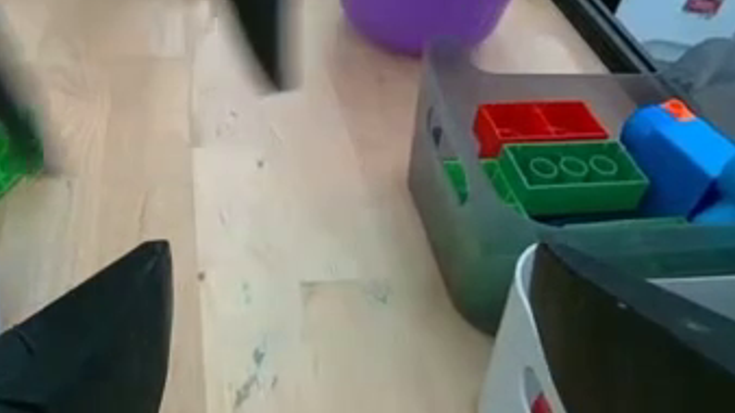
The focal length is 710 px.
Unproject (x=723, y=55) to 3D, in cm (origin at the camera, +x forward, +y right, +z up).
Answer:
(40.6, 19.4, 8.4)

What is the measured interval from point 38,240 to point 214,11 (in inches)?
9.22

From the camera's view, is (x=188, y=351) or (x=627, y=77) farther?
(x=627, y=77)

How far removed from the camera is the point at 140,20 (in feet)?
1.532

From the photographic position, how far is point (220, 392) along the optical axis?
0.937 ft

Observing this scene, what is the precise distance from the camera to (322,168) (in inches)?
15.41

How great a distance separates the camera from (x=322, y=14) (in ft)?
1.671

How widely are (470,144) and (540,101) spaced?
0.105 m

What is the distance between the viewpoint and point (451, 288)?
0.335m

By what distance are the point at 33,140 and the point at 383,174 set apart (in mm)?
257

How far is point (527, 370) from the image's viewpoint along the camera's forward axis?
250 mm

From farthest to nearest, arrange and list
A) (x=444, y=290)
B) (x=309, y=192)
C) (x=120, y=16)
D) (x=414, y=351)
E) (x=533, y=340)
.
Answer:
1. (x=120, y=16)
2. (x=309, y=192)
3. (x=444, y=290)
4. (x=414, y=351)
5. (x=533, y=340)

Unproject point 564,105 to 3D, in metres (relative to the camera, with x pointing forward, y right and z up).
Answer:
(0.394, 0.105, 0.056)

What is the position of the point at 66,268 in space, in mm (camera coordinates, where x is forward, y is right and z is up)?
(313, -138, -28)

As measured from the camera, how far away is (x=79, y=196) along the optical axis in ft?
1.132

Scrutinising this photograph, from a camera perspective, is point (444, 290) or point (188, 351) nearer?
point (188, 351)

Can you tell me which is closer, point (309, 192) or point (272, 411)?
point (272, 411)

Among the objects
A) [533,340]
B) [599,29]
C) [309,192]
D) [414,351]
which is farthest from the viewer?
[599,29]

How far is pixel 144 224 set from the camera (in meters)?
0.340

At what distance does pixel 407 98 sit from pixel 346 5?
9.0cm

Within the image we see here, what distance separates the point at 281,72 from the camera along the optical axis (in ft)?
0.627

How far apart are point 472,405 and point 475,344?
3.0 centimetres

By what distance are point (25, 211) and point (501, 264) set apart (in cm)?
22.5
